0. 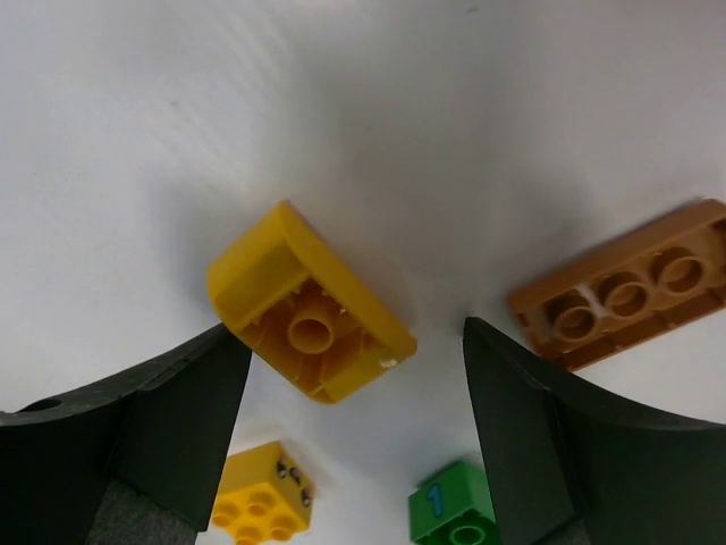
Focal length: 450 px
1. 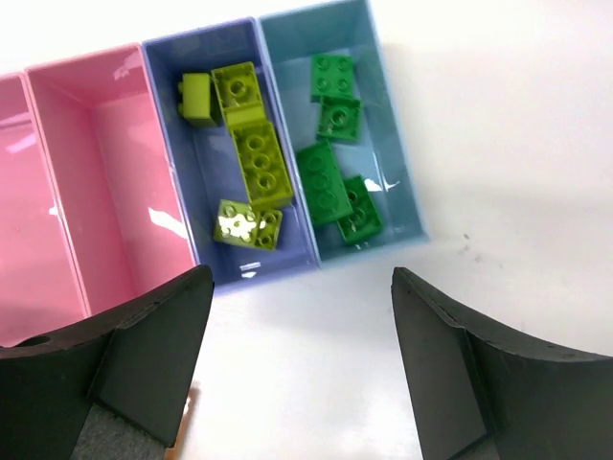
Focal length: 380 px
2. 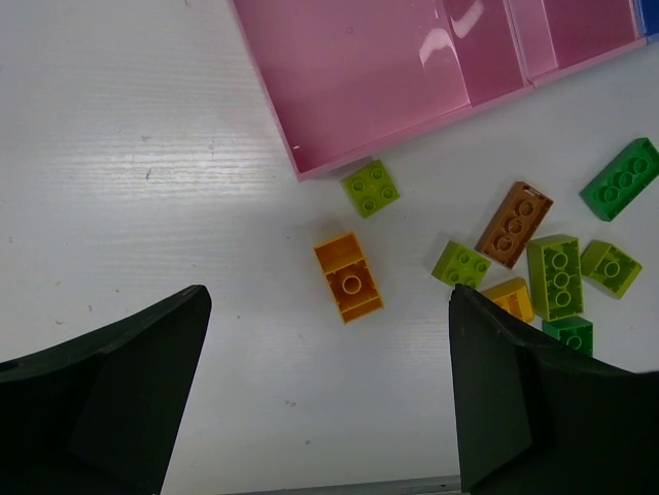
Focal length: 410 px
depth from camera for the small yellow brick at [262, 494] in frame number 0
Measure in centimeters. 16.2 centimeters
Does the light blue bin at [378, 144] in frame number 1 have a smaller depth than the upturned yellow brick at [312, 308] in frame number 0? no
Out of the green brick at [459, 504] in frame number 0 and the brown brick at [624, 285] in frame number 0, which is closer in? the brown brick
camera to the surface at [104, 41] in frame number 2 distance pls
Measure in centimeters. 27.2 centimeters
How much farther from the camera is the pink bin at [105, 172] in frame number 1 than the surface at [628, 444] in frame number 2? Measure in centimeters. 24.8 centimeters
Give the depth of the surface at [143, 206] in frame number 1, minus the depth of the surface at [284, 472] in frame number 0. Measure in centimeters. 13.1 centimeters
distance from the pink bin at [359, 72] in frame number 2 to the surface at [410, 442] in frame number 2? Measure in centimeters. 30.9 centimeters
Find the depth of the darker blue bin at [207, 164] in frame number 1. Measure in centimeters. 30.3 centimeters
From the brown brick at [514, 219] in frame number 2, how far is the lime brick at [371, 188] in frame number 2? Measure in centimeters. 11.9 centimeters
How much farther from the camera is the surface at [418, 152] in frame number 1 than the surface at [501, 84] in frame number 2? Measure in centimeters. 5.8 centimeters
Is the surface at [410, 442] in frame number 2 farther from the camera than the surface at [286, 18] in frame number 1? yes
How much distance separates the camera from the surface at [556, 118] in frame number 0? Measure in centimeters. 11.7 centimeters
